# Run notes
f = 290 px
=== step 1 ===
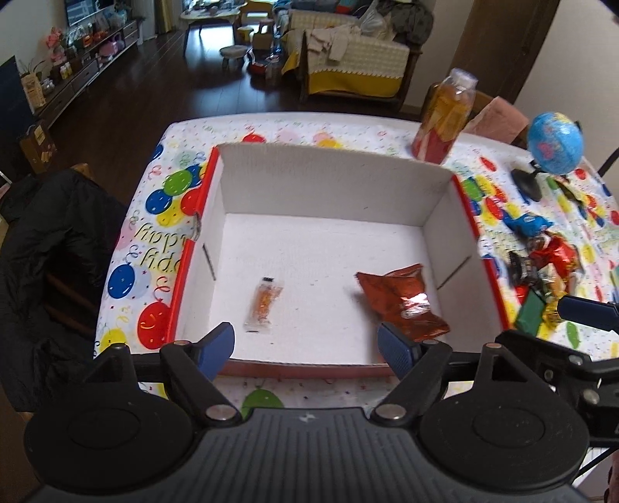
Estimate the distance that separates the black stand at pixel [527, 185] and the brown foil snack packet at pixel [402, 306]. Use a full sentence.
From the black stand at pixel [527, 185] to the brown foil snack packet at pixel [402, 306] it is 51.2 cm.
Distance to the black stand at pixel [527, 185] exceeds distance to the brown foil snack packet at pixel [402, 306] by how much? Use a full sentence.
The depth of the black stand at pixel [527, 185] exceeds that of the brown foil snack packet at pixel [402, 306] by 23.0 cm.
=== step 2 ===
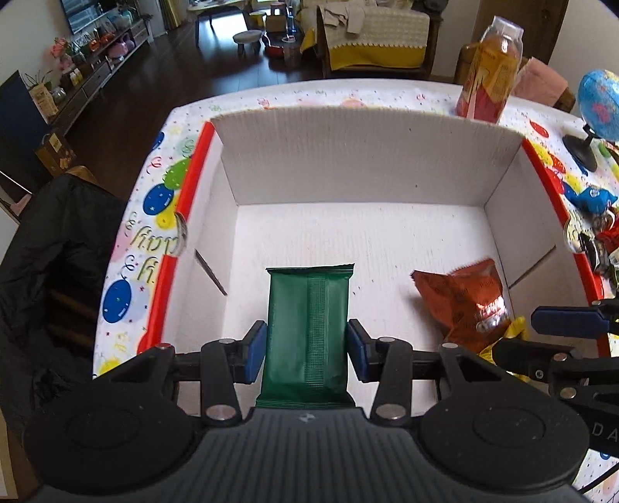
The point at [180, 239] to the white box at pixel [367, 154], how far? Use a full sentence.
The 3D distance between the point at [180, 239] and the white box at pixel [367, 154] comes to 16.7 cm.
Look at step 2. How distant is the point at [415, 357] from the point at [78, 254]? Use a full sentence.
Going straight from the point at [78, 254] to the point at [415, 357] covers 43.8 cm.
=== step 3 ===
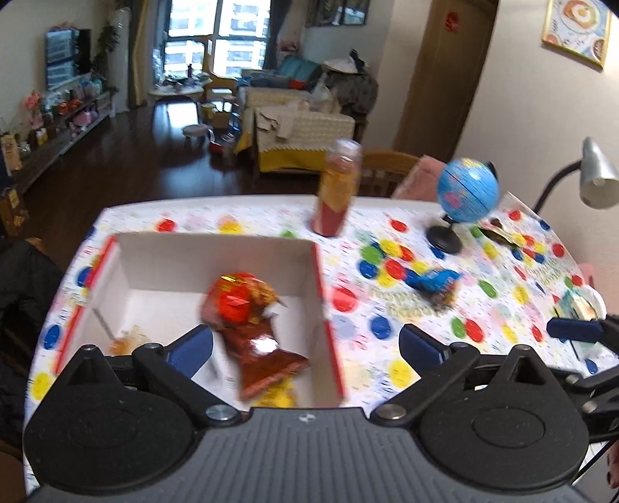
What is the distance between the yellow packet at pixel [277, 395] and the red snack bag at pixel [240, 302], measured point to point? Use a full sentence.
In the real scene, the yellow packet at pixel [277, 395] and the red snack bag at pixel [240, 302] are separated by 11.4 cm, point to point.
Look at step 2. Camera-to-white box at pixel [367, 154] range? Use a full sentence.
The white box at pixel [367, 154] appears at a camera distance of 23.5 cm.
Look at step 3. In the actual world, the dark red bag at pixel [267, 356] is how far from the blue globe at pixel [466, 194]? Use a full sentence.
A string stretched from the dark red bag at pixel [267, 356] to the blue globe at pixel [466, 194] would measure 46.2 cm.
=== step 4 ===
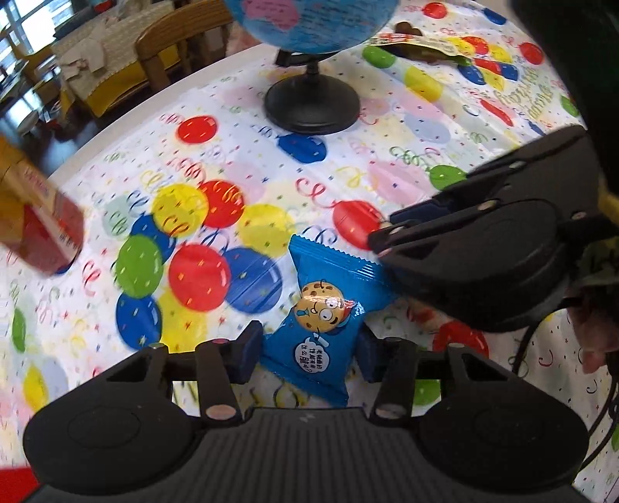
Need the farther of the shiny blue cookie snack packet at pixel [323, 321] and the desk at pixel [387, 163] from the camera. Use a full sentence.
Seen from the camera, of the shiny blue cookie snack packet at pixel [323, 321] and the desk at pixel [387, 163] the further one is the desk.
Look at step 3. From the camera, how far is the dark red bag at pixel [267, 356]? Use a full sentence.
As far as I can tell, the dark red bag at pixel [267, 356] is 30.6 cm from the camera.
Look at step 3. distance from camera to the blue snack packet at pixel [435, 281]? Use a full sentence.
From the lens, the blue snack packet at pixel [435, 281] is about 45.7 cm away.
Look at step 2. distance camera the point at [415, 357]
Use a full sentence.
The depth of the point at [415, 357] is 9.3 cm.
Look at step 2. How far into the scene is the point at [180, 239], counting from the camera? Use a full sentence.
As far as I can tell, the point at [180, 239] is 15.7 cm from the camera.
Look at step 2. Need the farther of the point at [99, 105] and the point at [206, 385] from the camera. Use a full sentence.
Of the point at [99, 105] and the point at [206, 385], the more distant from the viewpoint is the point at [99, 105].
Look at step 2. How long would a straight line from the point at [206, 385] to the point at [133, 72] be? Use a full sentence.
distance from the point at [206, 385] to the point at [133, 72] is roughly 345.2 cm
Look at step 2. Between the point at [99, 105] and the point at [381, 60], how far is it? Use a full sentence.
As the crow flies, the point at [381, 60] to the point at [99, 105] is 243.8 cm.
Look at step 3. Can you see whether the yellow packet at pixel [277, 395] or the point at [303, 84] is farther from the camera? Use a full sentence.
Of the yellow packet at pixel [277, 395] and the point at [303, 84], the more remote from the camera is the point at [303, 84].
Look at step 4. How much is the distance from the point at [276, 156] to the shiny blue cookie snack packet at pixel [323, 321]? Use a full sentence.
distance from the point at [276, 156] to the shiny blue cookie snack packet at pixel [323, 321] is roughly 15.5 cm
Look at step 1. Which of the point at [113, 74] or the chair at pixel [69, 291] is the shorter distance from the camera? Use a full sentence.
Of the point at [113, 74] and the chair at pixel [69, 291], the one in front from the camera's view is the chair at pixel [69, 291].
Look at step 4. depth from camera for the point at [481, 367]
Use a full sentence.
The range from the camera to the point at [481, 367] is 7.4 cm.
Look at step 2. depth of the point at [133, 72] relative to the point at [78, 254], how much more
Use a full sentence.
The distance from the camera to the point at [133, 72] minus the distance to the point at [78, 254] comes out to 188.0 cm.
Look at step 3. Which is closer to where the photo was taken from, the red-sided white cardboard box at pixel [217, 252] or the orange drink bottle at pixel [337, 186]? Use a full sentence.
Checking the red-sided white cardboard box at pixel [217, 252] against the orange drink bottle at pixel [337, 186], the one with less depth is the red-sided white cardboard box.
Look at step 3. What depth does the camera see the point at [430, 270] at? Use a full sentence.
The camera is separated from the point at [430, 270] by 49.1 cm.
